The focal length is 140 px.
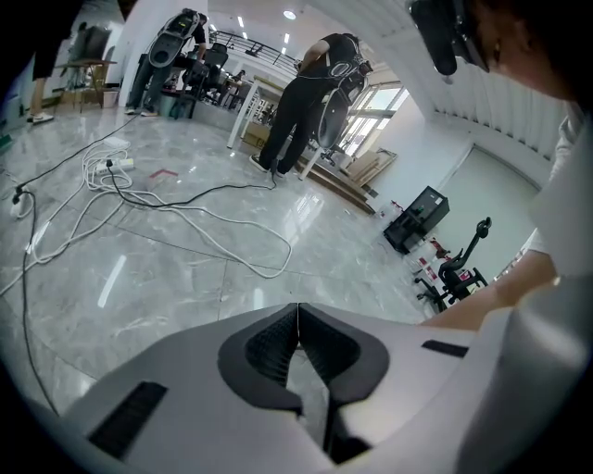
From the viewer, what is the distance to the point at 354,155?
4.290 meters

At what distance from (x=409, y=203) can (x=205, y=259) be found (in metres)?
3.213

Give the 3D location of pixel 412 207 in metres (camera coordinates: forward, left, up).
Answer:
(1.747, -1.779, 0.427)

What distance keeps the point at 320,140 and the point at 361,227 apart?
3.726ft

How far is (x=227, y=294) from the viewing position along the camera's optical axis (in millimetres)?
358

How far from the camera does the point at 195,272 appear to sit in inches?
13.59

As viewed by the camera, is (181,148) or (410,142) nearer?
(181,148)

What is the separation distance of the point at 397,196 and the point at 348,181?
1.097m

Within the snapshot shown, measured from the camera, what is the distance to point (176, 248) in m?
0.355

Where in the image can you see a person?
(306, 93)

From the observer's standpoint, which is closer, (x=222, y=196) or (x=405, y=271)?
(x=222, y=196)

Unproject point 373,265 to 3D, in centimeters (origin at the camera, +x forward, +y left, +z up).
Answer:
(104.7, -63.8, -24.2)

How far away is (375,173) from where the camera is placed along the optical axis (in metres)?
2.930

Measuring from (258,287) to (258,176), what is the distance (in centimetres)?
93.8

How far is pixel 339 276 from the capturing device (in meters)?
0.700

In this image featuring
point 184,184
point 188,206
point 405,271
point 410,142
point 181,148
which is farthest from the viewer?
point 410,142

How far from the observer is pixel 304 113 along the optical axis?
0.913 meters

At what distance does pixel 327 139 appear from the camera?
97.5 cm
